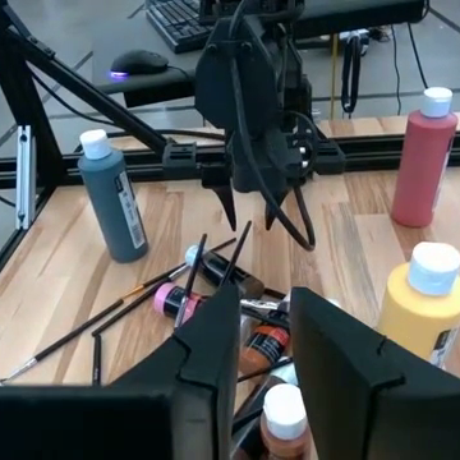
<question>L/R offset to the pink-red bottle at (432, 120) from the tips?</question>
<answer>20.9 centimeters to the right</answer>
<question>Still short of the pink-red bottle at (432, 120) after the jaws advance 80 centimeters straight ahead? Answer yes or no.</question>
<answer>no</answer>
<question>In the gripper's own coordinates, how far up or down is the pink-red bottle at (432, 120) from its approach axis?</question>
<answer>1.2 centimeters up</answer>
